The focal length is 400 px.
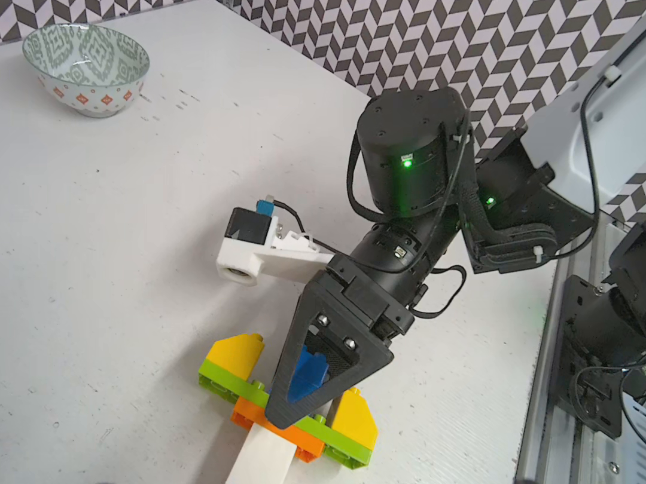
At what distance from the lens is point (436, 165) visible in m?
0.265

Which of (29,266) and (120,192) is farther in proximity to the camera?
(120,192)

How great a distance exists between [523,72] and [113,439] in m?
0.686

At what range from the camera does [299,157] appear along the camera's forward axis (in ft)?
1.661

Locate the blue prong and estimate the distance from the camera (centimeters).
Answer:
(306, 374), 24.3 centimeters

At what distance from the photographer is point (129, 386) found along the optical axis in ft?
0.886

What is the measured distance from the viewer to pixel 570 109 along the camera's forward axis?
26.3 centimetres

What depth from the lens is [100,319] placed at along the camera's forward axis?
292mm

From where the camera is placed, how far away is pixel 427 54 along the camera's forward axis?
692 mm

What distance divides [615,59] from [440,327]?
244mm

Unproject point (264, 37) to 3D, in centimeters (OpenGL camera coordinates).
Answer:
(-10.1, 32.3, -68.8)

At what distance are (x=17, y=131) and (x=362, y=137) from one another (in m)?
0.355

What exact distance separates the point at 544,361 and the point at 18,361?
461 millimetres

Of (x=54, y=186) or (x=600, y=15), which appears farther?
(x=600, y=15)

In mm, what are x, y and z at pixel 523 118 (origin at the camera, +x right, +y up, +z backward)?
(307, 179, -664)

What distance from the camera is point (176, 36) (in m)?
0.602

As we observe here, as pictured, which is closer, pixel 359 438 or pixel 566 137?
pixel 566 137

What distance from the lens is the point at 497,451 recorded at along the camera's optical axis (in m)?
0.343
